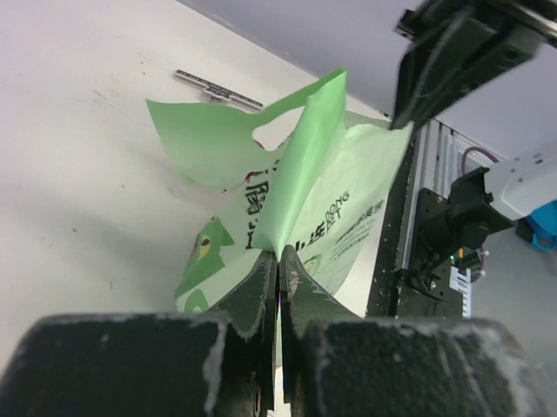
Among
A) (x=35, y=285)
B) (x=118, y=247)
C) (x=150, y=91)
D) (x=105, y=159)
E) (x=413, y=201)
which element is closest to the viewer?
(x=35, y=285)

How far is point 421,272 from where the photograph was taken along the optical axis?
511 mm

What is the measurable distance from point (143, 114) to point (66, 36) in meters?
0.172

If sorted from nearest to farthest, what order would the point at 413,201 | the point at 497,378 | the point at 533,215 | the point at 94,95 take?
the point at 497,378, the point at 94,95, the point at 413,201, the point at 533,215

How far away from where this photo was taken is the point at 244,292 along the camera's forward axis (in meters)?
0.092

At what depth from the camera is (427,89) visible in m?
0.240

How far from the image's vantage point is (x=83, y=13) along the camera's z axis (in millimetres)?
532

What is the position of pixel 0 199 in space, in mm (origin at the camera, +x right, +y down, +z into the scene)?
(-313, -9, 371)

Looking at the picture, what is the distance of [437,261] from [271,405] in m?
0.510

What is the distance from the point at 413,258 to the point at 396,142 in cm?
32.5

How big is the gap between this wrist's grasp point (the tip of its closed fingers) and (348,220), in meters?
0.093

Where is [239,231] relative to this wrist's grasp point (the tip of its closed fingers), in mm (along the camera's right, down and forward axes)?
(-27, -3, 80)

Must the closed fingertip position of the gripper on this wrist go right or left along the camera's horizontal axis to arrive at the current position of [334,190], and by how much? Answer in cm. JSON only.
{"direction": "right", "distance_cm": 3.2}

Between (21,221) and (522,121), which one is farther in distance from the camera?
(522,121)

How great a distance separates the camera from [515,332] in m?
0.534

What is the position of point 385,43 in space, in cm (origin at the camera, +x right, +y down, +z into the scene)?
(19.3, -31.3, 63.8)

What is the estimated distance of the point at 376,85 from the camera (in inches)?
28.01

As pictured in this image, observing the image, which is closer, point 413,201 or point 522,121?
point 413,201

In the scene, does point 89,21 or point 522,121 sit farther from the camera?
point 522,121

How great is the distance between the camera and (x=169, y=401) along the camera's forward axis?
1.13 inches

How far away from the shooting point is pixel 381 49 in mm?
649

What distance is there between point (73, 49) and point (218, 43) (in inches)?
9.20

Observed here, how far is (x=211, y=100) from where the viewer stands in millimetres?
541

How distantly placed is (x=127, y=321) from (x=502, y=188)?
1.558 feet

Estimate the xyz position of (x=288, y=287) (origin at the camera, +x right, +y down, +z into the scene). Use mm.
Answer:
(1, 22, 96)

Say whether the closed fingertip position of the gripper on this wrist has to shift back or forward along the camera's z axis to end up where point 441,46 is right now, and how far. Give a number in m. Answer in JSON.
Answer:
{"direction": "forward", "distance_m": 0.065}

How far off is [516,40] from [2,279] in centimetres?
47.4
